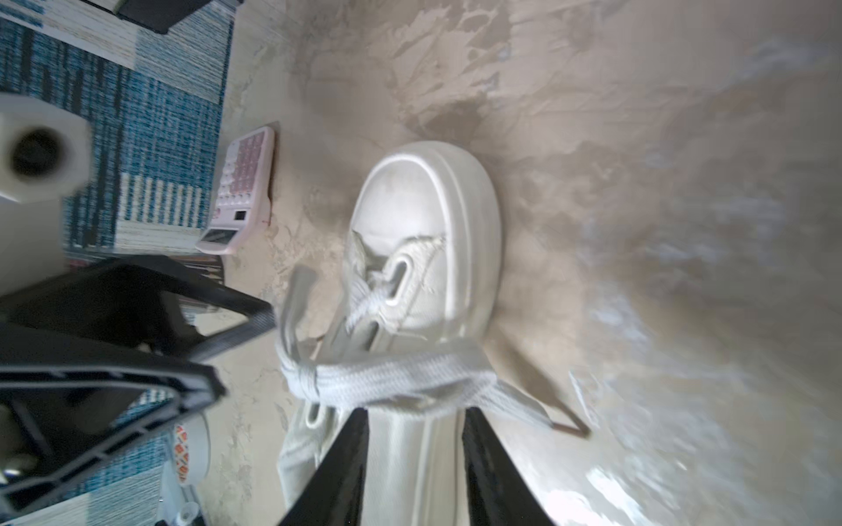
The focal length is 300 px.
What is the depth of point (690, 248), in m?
0.12
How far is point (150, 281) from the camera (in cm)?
16.0
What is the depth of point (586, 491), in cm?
13.6
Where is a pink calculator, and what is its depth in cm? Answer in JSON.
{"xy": [241, 191], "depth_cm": 34.7}
